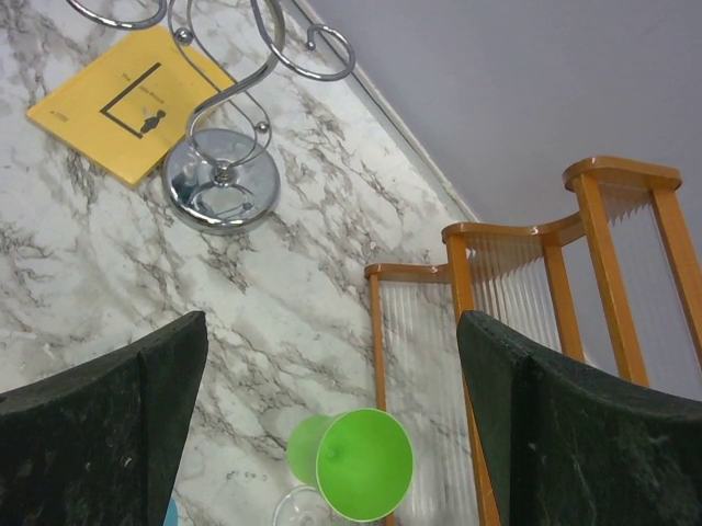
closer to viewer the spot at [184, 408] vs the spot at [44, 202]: spot at [184, 408]
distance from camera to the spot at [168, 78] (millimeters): 572
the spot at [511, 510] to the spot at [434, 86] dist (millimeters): 608
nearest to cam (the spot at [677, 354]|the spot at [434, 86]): spot at [677, 354]
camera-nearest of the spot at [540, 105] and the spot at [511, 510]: spot at [511, 510]
